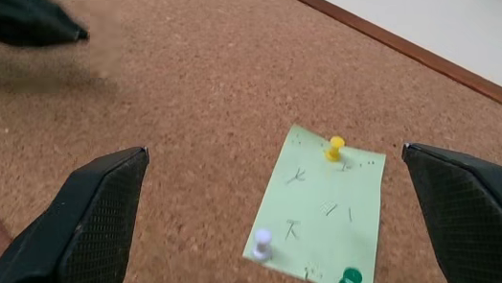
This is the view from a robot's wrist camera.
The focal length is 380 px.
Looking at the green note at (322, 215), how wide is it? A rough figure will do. 5 centimeters
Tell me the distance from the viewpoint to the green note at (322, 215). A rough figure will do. 16 centimeters
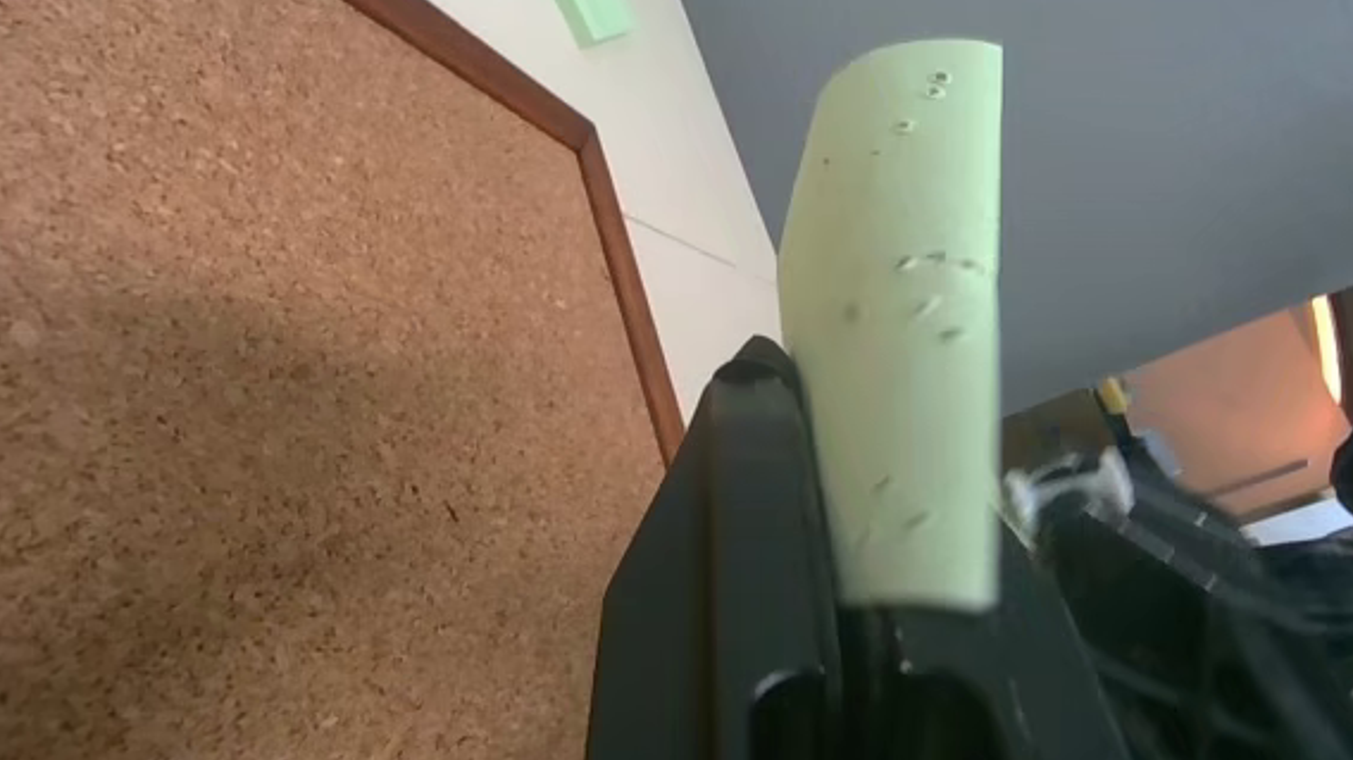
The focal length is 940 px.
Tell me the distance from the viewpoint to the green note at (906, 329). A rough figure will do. 7 centimeters
